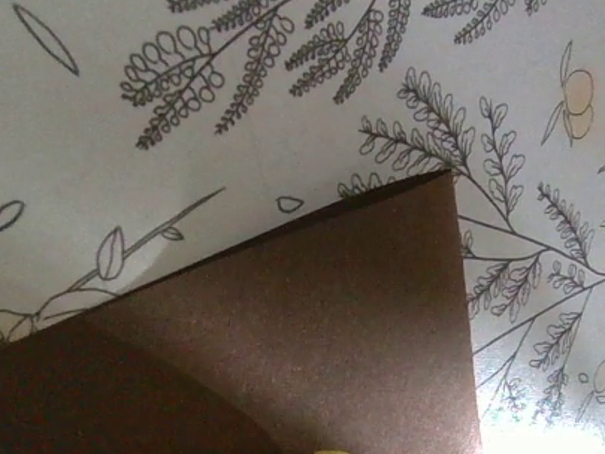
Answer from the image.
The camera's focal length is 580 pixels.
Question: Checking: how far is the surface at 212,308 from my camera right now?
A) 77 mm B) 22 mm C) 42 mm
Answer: A) 77 mm

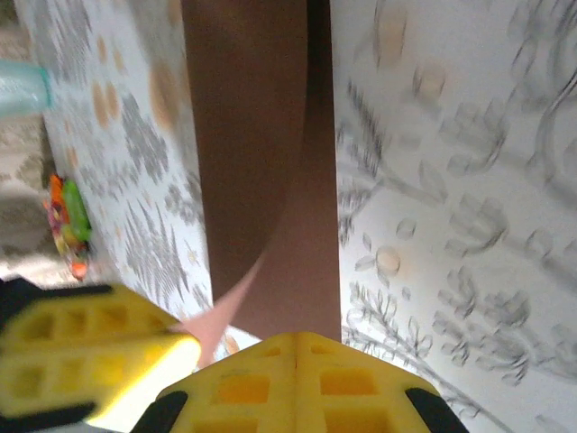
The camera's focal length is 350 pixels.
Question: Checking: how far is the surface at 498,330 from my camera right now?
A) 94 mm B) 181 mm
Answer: A) 94 mm

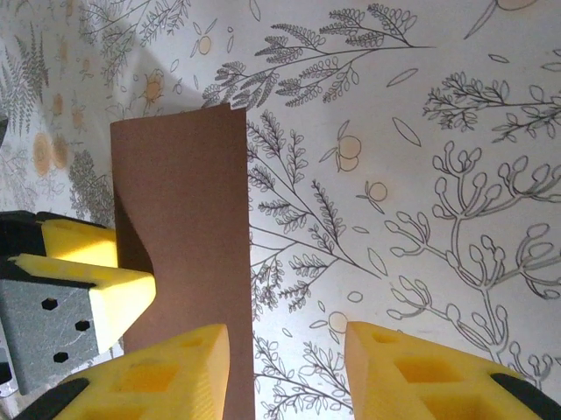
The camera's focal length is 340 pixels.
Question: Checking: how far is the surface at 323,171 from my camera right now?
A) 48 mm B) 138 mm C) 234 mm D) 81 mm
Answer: B) 138 mm

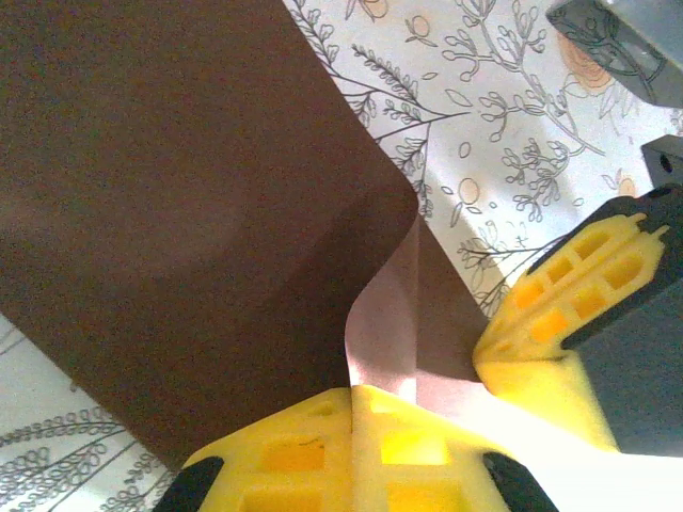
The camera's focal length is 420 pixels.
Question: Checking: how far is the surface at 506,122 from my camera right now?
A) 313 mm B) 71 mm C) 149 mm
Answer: C) 149 mm

